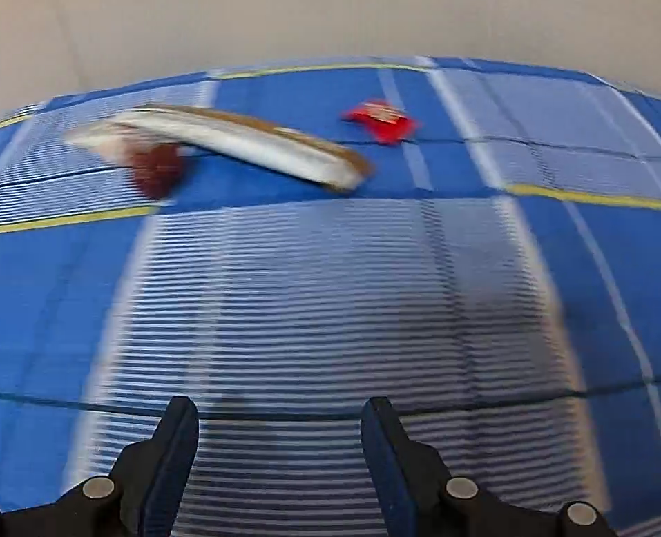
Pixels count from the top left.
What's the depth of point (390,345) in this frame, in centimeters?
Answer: 14.8 centimeters.
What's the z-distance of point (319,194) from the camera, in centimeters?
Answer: 20.5 centimeters.
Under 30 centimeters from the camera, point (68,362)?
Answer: Yes.
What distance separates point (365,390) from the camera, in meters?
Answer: 0.137 meters.
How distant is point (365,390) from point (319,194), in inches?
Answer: 4.1 inches.
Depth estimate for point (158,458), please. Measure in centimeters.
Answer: 7.8 centimeters.
